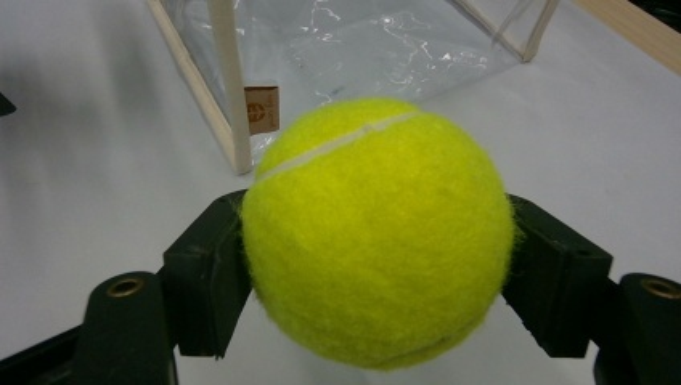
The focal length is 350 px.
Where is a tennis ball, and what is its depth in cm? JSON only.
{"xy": [376, 215], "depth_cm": 6.4}
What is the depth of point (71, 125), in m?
0.231
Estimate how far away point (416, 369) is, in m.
0.164
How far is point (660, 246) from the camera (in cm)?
20.2
